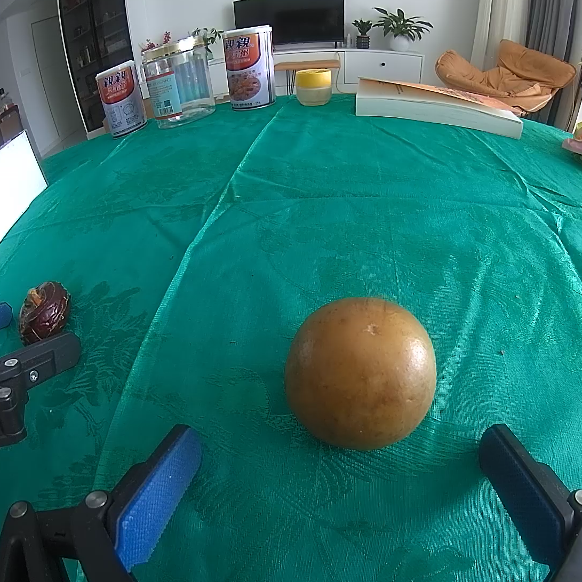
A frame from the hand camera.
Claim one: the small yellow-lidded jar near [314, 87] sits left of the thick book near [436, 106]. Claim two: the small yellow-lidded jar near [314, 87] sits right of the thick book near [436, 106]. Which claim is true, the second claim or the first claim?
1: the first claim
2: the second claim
1
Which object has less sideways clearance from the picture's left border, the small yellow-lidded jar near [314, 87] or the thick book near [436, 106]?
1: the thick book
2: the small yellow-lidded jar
2
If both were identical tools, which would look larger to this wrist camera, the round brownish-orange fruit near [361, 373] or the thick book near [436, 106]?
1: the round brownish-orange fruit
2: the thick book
1
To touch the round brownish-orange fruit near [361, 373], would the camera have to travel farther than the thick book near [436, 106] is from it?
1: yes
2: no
2
